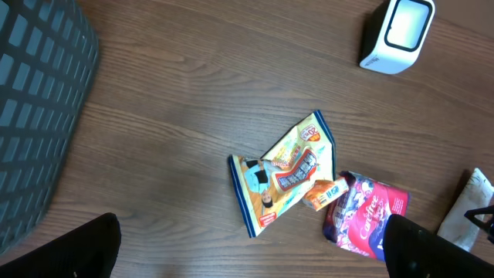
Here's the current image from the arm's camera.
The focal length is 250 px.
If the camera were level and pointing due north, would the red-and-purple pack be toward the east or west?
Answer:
east
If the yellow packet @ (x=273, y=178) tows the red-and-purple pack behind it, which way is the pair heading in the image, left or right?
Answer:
left
